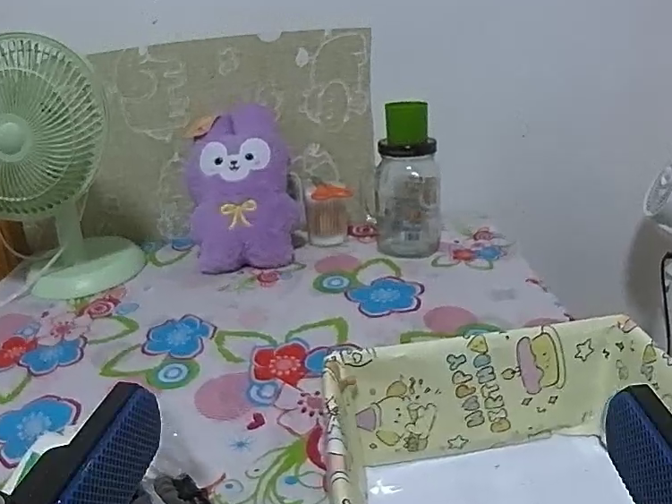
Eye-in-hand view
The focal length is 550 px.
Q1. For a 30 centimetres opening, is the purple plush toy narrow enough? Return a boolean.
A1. true

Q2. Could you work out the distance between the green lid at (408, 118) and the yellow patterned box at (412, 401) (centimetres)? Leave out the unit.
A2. 39.9

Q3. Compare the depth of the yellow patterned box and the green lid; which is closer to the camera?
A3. yellow patterned box

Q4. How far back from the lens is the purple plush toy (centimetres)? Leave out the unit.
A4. 65.1

